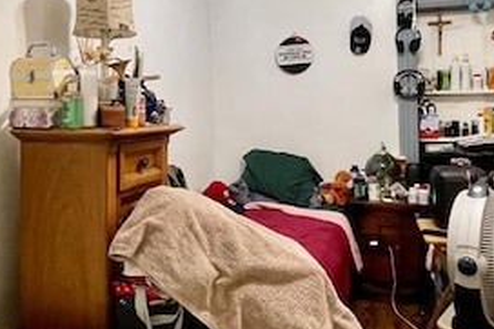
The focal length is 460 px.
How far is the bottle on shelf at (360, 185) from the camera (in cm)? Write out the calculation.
Opposite edges: (357, 166), (361, 201)
Physical size ≈ 25.0 cm
Size in pixels = sqrt((361 - 357)^2 + (201 - 166)^2) = 35 px
Depth = focal length * physical size / size in pixels = 460 * 25.0 / 35 = 328.6 cm
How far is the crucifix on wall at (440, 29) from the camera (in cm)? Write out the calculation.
Opposite edges: (447, 17), (436, 55)
Physical size ≈ 28.7 cm
Size in pixels = sqrt((447 - 436)^2 + (55 - 17)^2) = 40 px
Depth = focal length * physical size / size in pixels = 460 * 28.7 / 40 = 330.1 cm
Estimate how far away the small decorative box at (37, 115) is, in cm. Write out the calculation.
Opposite edges: (9, 114), (58, 114)
Physical size ≈ 15.2 cm
Size in pixels = 58 - 9 = 49 px
Depth = focal length * physical size / size in pixels = 460 * 15.2 / 49 = 142.7 cm
